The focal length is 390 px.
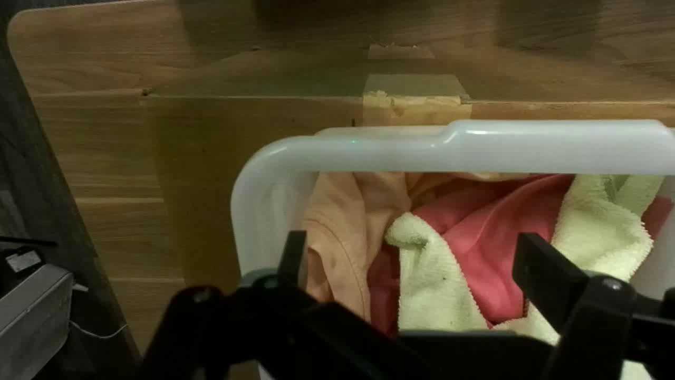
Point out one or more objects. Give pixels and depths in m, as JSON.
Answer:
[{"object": "red cloth", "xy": [490, 238], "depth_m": 0.252}, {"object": "peach cloth", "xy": [343, 227], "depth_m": 0.212}]

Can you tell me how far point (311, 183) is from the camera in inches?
8.72

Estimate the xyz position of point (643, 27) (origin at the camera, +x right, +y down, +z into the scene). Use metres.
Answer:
(0.340, -0.184, 0.434)

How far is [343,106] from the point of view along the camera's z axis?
0.802 ft

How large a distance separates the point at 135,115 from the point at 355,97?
0.432 meters

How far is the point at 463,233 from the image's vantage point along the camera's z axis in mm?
222

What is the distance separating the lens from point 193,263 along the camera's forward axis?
0.318 meters

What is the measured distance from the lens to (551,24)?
447 mm

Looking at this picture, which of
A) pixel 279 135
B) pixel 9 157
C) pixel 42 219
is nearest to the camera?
pixel 279 135

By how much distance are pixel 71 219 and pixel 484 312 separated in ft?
5.781

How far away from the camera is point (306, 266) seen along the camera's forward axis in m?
0.144

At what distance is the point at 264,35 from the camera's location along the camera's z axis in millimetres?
490

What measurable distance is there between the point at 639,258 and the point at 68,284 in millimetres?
2024

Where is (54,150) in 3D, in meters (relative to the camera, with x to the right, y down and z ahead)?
(-0.433, -0.064, 0.589)

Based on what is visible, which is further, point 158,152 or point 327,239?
point 158,152

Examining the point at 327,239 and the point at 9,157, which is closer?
the point at 327,239

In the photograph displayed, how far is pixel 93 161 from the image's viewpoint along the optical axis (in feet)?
1.942

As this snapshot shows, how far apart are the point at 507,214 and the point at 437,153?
4.50 inches
